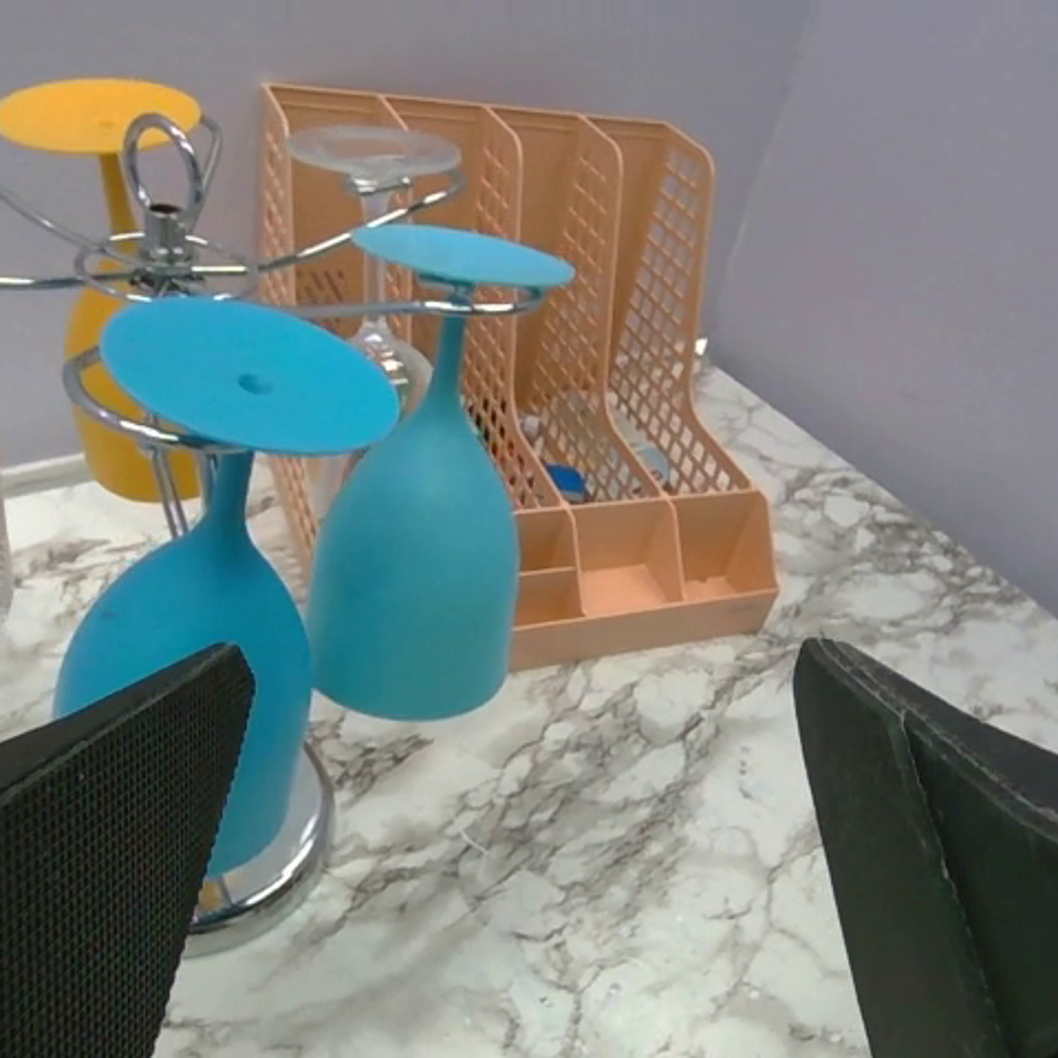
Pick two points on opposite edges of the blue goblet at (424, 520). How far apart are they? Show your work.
Real size ≈ 17.9 cm
Endpoints: (396, 720), (466, 233)
Apparent size = √((466 − 396)² + (720 − 233)²) = 492 px
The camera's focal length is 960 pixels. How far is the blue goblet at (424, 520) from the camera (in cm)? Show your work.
Depth = focal length × real size ÷ apparent size = 960 × 17.9 ÷ 492 = 34.9 cm
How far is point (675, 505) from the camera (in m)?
0.690
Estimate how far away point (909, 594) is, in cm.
81.3
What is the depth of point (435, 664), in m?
0.358
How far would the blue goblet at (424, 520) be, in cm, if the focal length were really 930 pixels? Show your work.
Depth = focal length × real size ÷ apparent size = 930 × 17.9 ÷ 492 = 33.8 cm
